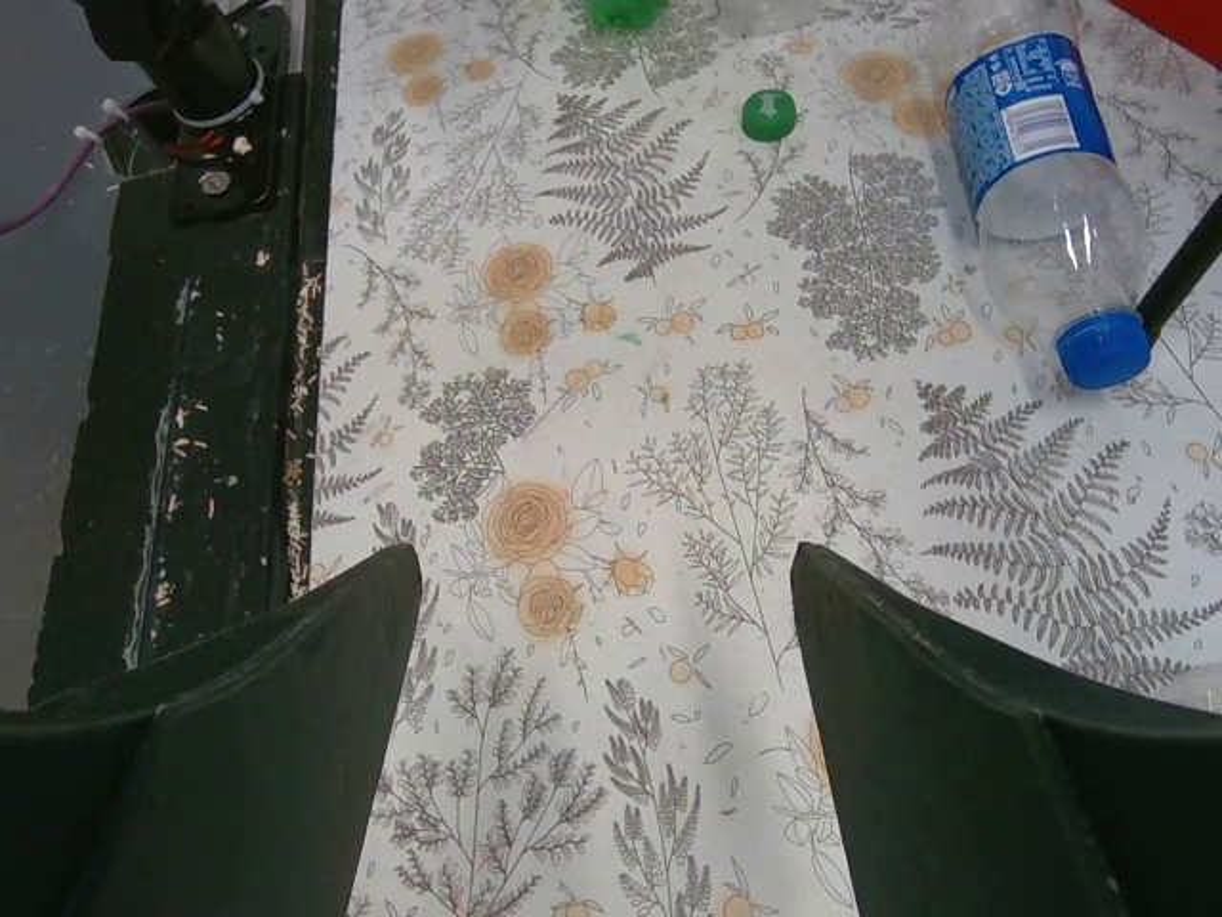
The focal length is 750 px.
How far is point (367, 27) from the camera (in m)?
0.527
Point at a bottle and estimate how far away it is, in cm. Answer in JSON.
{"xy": [1058, 220], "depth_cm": 31.0}
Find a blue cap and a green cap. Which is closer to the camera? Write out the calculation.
Blue cap: at (1104, 344), depth ≈ 29.1 cm
Green cap: at (770, 113), depth ≈ 41.3 cm
Depths: 29.1 < 41.3
Closer: blue cap
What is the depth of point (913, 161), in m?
0.399
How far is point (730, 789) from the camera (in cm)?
28.9
